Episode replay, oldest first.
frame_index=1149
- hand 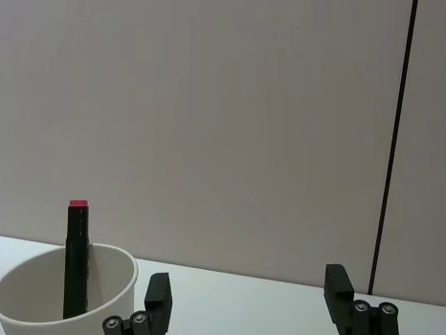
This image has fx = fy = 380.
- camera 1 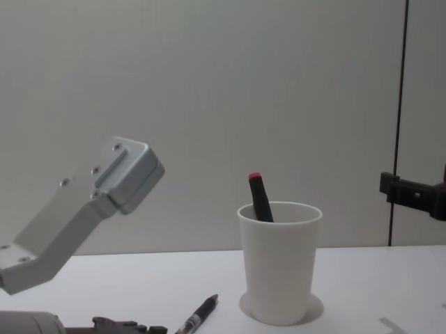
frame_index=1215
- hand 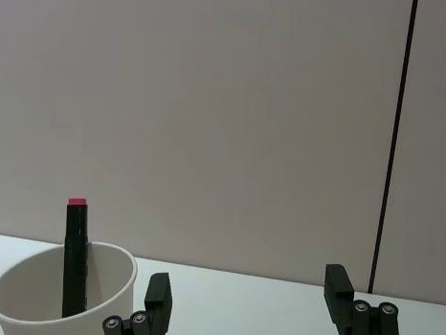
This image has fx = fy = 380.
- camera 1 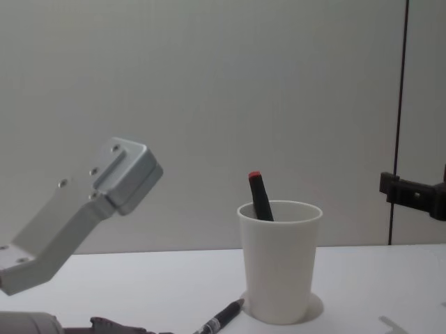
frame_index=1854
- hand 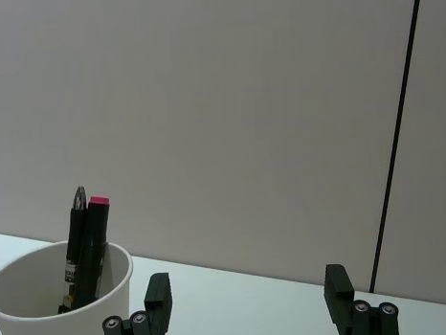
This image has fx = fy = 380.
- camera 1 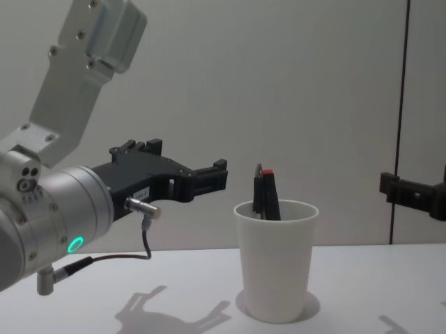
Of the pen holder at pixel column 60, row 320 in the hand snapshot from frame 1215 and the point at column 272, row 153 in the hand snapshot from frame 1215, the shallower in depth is the pen holder at pixel column 60, row 320 in the hand snapshot from frame 1215.
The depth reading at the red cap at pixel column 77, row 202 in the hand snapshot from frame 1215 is 28 centimetres.
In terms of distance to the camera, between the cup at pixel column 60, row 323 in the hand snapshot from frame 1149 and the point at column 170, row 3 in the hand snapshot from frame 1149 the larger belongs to the point at column 170, row 3 in the hand snapshot from frame 1149.
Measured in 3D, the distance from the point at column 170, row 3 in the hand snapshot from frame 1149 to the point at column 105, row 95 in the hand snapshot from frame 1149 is 12 centimetres.
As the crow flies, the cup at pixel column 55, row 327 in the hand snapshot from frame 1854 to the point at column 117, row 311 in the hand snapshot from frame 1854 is 4 centimetres.
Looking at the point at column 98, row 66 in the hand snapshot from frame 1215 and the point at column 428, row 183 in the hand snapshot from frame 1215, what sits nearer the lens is the point at column 428, row 183 in the hand snapshot from frame 1215.
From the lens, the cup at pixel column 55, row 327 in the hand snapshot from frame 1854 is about 21 centimetres away.
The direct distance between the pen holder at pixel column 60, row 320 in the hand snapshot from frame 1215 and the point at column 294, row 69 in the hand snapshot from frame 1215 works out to 27 centimetres.
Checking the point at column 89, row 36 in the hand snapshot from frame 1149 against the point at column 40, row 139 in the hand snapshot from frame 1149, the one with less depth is the point at column 89, row 36 in the hand snapshot from frame 1149.
